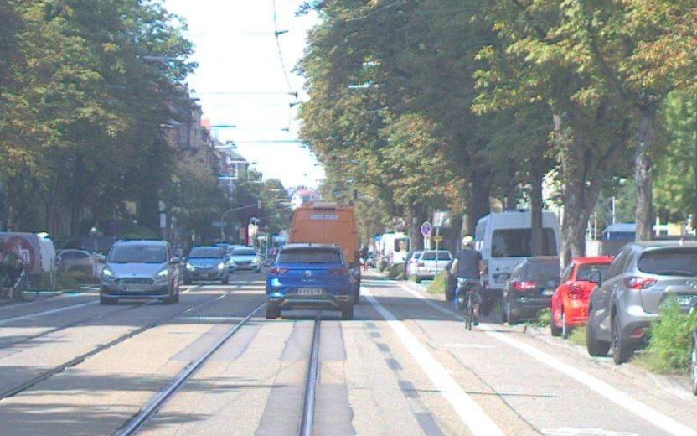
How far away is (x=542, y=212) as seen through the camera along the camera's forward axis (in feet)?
229

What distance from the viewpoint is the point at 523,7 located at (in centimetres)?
5462

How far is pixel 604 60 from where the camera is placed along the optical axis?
44887 mm

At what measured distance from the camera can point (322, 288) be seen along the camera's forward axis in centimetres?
5715

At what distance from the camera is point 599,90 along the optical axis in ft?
175

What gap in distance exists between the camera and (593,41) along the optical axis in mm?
47170

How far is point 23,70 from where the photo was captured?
79.3m
